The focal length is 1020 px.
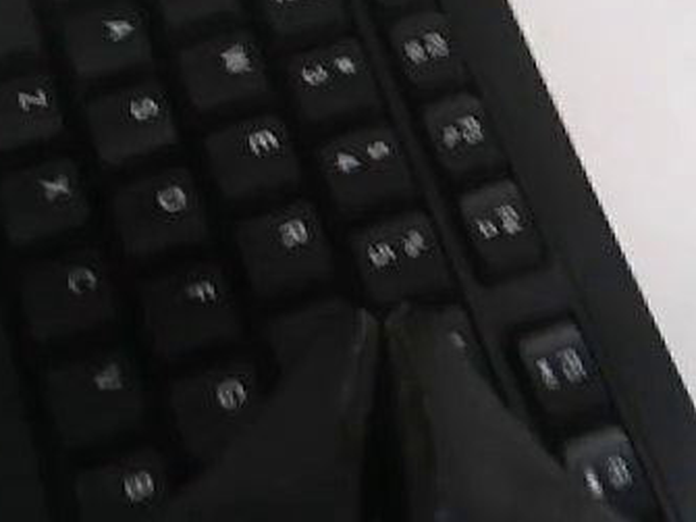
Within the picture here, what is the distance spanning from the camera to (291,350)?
18.6 centimetres

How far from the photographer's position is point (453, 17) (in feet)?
0.661

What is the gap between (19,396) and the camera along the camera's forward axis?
0.609ft

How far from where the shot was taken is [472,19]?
0.662ft

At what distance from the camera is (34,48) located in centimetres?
20.0

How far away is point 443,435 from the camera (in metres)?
0.088

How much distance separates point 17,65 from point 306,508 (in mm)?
149

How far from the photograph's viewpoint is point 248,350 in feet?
0.614

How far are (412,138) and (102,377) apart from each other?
7.2 centimetres

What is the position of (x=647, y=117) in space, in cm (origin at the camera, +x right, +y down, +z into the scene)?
(6.5, -3.1, 21.8)

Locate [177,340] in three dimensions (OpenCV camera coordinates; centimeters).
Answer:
(-3.0, 1.4, 18.6)

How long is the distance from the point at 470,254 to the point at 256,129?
4.7cm

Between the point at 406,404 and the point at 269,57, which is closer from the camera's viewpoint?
the point at 406,404

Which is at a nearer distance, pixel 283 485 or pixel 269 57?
pixel 283 485

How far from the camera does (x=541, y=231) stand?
192 mm

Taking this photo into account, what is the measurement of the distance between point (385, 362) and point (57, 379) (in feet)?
0.329

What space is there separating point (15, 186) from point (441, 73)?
8.4cm

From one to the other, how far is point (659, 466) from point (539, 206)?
5.0 cm

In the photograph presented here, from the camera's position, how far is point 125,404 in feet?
0.605

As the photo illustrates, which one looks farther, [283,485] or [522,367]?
[522,367]

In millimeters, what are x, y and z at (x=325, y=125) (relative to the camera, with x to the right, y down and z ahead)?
(-4, -26, 196)
